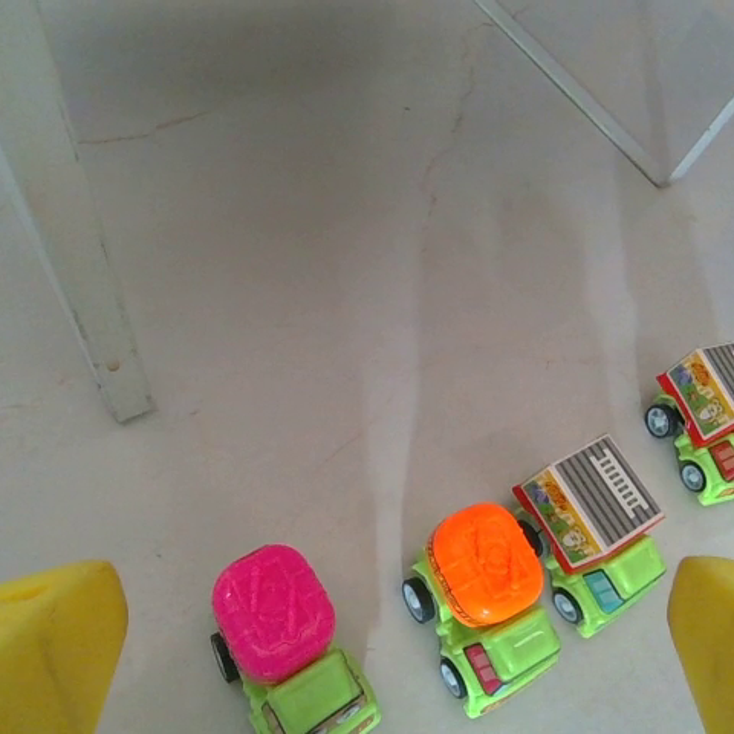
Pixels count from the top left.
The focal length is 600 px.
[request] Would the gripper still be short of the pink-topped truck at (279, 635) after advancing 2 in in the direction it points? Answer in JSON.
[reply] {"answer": false}
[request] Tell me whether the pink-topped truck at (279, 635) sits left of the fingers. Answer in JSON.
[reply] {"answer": true}
